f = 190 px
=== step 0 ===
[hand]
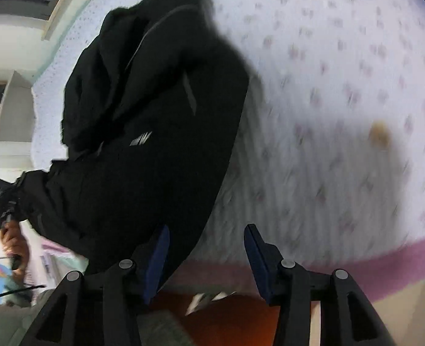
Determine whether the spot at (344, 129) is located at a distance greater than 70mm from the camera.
Yes.

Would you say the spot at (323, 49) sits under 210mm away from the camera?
Yes.

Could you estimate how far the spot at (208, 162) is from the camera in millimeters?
In this image, the depth of the spot at (208, 162) is roughly 169mm.

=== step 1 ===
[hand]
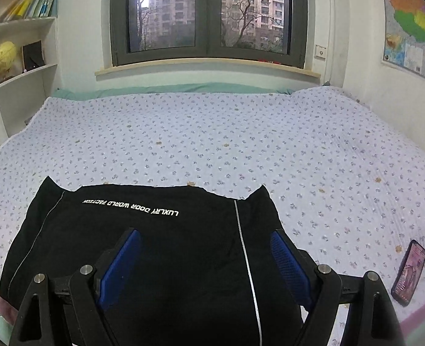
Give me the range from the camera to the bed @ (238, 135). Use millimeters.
From the lens, the bed @ (238, 135) is about 573mm away.

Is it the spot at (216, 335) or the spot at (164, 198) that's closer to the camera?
Of the spot at (216, 335) and the spot at (164, 198), the camera is closer to the spot at (216, 335).

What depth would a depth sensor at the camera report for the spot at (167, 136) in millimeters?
The range from the camera to the spot at (167, 136) is 562mm.

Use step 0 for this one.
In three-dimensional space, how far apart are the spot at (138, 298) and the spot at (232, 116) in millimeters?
The spot at (232, 116) lies at a distance from the spot at (138, 298) of about 159mm.

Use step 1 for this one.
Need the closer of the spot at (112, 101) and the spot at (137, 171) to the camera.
Between the spot at (112, 101) and the spot at (137, 171), the one more in the foreground is the spot at (137, 171).

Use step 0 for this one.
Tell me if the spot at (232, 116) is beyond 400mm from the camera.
No.

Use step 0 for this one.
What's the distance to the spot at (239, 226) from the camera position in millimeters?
The camera depth at the spot at (239, 226) is 180mm.

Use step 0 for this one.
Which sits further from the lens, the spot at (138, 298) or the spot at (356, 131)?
Given the spot at (356, 131) and the spot at (138, 298), the farther one from the lens is the spot at (356, 131).

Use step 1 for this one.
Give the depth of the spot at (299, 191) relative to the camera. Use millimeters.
Seen from the camera, the spot at (299, 191) lies at a depth of 378mm.

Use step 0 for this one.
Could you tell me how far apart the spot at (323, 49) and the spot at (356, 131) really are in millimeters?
The segment joining the spot at (323, 49) and the spot at (356, 131) has a length of 87mm.

